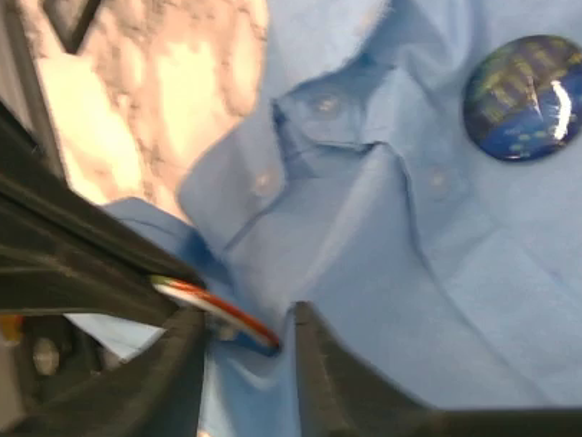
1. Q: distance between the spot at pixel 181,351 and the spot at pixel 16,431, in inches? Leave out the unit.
1.7
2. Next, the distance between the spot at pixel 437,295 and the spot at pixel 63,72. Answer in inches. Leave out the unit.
14.6
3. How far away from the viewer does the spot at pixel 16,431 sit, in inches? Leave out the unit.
2.7
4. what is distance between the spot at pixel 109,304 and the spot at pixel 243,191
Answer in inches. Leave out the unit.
2.9
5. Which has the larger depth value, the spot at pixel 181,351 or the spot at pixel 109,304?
spot at pixel 109,304
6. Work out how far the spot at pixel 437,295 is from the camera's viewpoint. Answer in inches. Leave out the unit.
7.9
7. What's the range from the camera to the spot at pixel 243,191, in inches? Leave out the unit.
8.0
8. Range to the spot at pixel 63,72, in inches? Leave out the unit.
17.7
